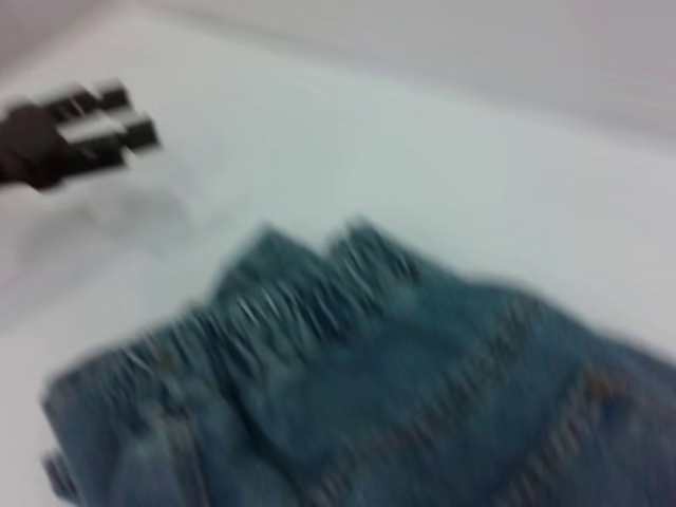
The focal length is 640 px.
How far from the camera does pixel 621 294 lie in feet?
1.070

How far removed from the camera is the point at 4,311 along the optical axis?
41.4 cm

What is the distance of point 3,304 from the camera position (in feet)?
1.372
